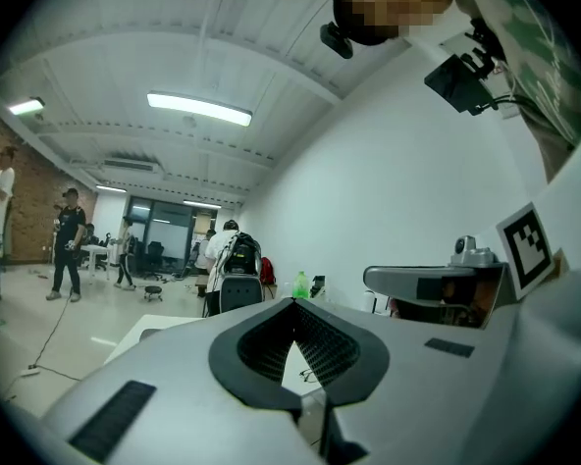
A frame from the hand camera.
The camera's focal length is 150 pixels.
<question>Is the spot at pixel (185, 210) less than 3 meters out from the lens? Reply YES or NO.</question>
<answer>NO.</answer>
<question>How far away does the spot at pixel (208, 202) sit from the point where this was shot? I need it in meters. Leave out the unit.</question>
<answer>4.22</answer>
<question>So how far away from us is the spot at pixel (186, 176) in this picture? I need it in meters. Leave out the unit.</question>
<answer>3.17</answer>
<question>Tell me the distance from the viewpoint to the spot at pixel (311, 137). I need it in meters. Leave out the unit.</question>
<answer>1.67</answer>
<question>Estimate depth: the spot at pixel (328, 124). I need it in meters. Leave out the unit.</question>
<answer>1.40</answer>
